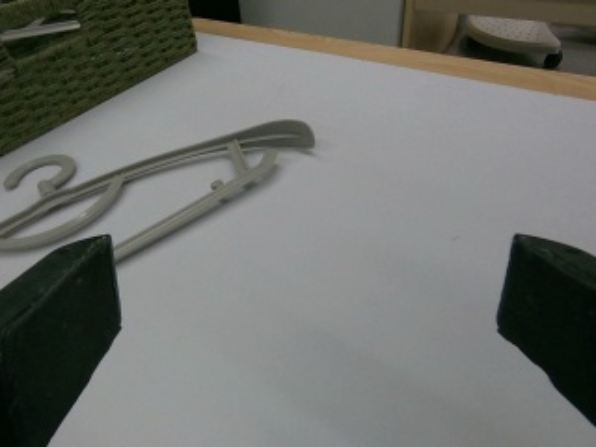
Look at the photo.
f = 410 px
Is the spot at (451, 112) or the spot at (535, 71) the nearer one?
Answer:
spot at (451, 112)
I'd like the distance from the camera to the spot at (282, 157). In m, please. Just the number.
Answer:
0.350
The spot at (464, 67) is less than 0.3 m from camera, true? (yes/no)
Answer:
No
how far away is the spot at (297, 418) from the camera in this shot
In m, please. Just the number.
Answer:
0.194
Do you think the spot at (406, 310) or the spot at (103, 248) is closer to the camera?
Answer:
spot at (103, 248)
Compute the norm of the vector from the spot at (464, 67) to the spot at (535, 71). In m, please. Just the number.
Answer:
0.072
So how far is the spot at (451, 112) from the spot at (406, 310) in m? Just the number.
Answer:
0.224
